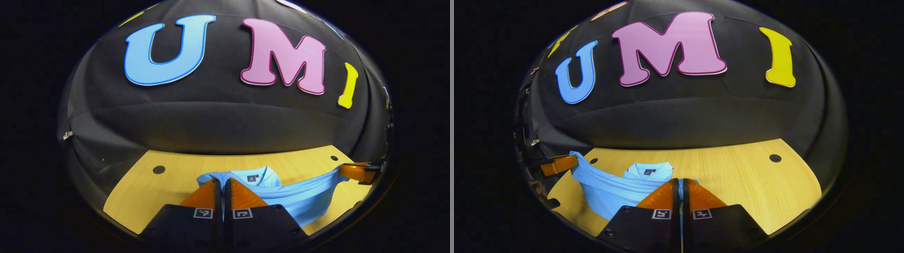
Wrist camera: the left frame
point (174, 60) camera distance:
23.0 centimetres.
camera depth of point (132, 110):
29.5 centimetres.
point (221, 48)-point (278, 139) closer to camera:
Point (221, 48).
point (304, 60) depth:
24.3 centimetres.
point-to-point distance point (221, 48)–point (304, 60):
28.6 centimetres.
point (272, 113) depth:
35.5 centimetres.
camera-to-point (145, 89) distance:
26.7 centimetres.
